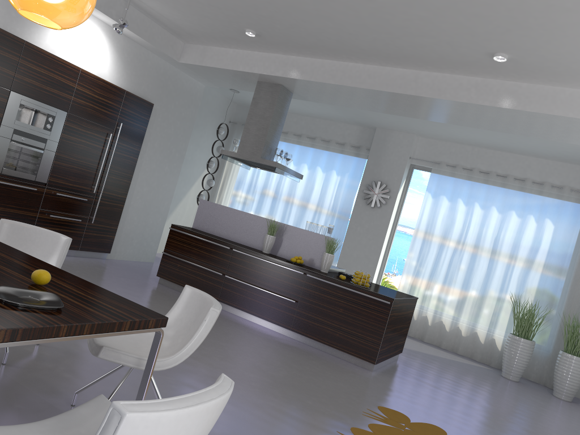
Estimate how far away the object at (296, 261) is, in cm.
641.9
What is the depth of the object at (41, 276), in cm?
218.3
